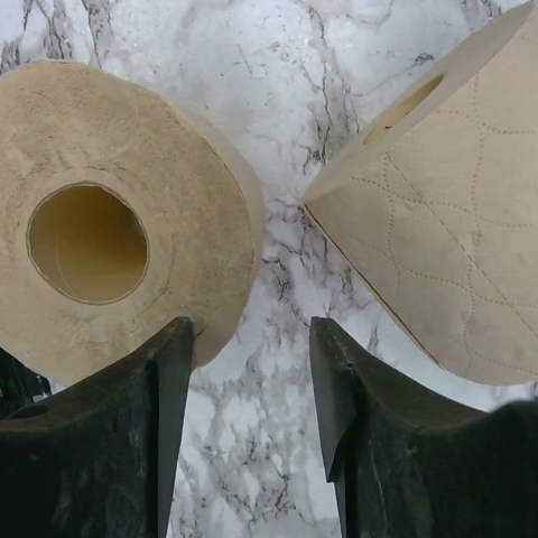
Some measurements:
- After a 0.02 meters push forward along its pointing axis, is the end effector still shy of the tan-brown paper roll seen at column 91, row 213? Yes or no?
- yes
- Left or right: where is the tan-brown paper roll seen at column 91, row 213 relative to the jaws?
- Going by the photo, left.
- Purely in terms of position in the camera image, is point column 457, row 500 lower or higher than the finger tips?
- Point column 457, row 500 is lower in the camera image.
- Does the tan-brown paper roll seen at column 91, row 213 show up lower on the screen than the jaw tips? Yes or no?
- No.
